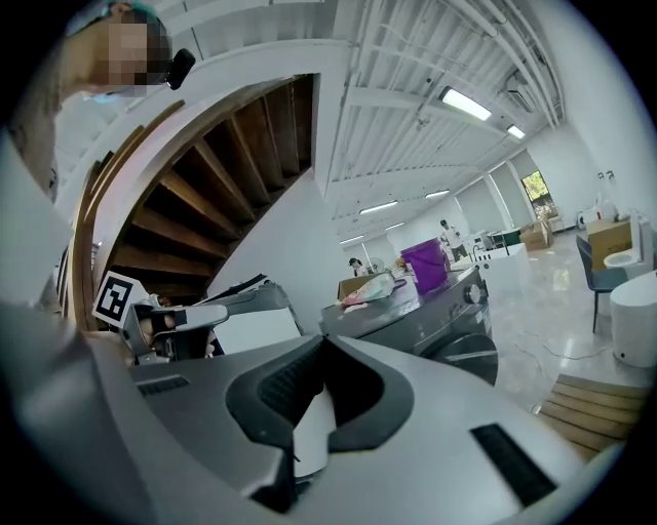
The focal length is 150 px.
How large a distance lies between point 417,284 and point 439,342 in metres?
0.240

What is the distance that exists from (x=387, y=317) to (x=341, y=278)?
4.674 ft

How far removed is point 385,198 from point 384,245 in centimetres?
141.2

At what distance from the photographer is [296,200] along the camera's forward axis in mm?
1852

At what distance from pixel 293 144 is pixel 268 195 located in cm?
62.9

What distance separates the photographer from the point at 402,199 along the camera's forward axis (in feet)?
12.656

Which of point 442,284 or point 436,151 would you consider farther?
point 436,151

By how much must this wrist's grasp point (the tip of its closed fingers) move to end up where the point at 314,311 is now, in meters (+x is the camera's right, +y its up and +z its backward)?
(-0.154, -0.492, -1.610)

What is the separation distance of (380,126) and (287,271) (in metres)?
2.213

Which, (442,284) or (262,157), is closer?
(442,284)

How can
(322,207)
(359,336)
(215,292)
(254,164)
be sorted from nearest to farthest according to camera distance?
(359,336) → (254,164) → (215,292) → (322,207)

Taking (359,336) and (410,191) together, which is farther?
(410,191)

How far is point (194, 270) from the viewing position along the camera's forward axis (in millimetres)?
1274

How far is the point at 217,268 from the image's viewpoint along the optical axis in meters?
1.580

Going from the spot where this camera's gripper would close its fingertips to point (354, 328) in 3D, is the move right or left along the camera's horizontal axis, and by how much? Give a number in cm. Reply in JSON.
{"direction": "right", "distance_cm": 8.0}

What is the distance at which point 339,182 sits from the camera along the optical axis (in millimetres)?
2579

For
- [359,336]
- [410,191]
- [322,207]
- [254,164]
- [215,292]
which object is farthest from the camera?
[410,191]

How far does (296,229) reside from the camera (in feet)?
5.939

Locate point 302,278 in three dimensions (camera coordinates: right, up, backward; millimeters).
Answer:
(-302, -172, -1748)

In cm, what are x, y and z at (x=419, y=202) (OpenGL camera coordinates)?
(267.7, 180.5, -405.6)

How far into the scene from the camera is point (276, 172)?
4.866ft

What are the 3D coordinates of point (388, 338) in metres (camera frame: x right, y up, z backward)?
(0.155, -0.197, -0.367)

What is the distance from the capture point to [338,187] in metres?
2.738

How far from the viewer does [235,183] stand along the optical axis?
120.3cm

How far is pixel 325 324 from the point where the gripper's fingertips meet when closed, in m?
0.486

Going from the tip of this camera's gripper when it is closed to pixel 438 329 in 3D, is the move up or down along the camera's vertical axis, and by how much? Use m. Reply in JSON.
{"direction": "down", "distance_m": 0.142}

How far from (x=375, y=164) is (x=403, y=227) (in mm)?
2554
